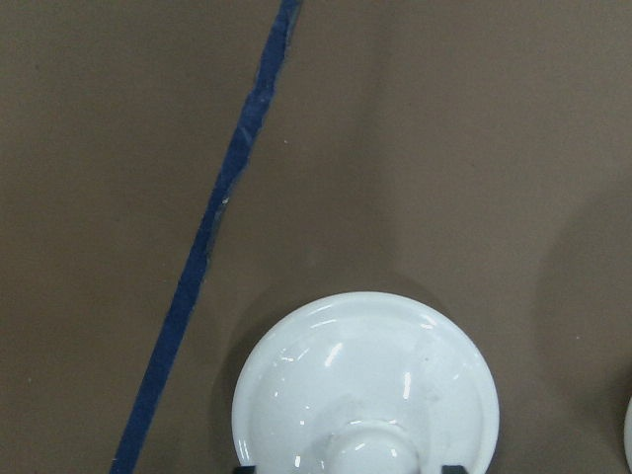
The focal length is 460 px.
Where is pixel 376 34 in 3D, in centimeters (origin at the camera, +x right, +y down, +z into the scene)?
(2.3, -7.9, 17.6)

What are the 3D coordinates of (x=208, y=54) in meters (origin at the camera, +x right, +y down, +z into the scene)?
(-0.042, -0.072, 0.178)

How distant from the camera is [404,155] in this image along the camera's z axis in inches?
7.15

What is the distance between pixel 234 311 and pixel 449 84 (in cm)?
12.5

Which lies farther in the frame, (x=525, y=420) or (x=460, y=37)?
(x=525, y=420)

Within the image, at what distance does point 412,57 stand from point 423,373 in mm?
120

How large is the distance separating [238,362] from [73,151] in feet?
0.358

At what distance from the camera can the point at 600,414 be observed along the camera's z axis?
19.5 centimetres

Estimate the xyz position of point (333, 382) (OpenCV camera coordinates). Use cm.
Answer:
(0.6, 5.3, 17.1)

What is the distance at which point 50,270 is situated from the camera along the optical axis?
19.1 centimetres

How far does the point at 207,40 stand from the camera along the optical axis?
0.581ft

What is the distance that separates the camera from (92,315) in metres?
0.193

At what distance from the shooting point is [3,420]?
200mm

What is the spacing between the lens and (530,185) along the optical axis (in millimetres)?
182

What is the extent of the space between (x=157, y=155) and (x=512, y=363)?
0.554ft

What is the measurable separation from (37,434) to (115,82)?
0.155 metres

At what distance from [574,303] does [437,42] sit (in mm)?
118

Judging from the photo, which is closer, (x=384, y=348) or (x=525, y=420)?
(x=384, y=348)

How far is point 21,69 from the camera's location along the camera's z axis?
0.180 m

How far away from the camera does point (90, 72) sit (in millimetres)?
180
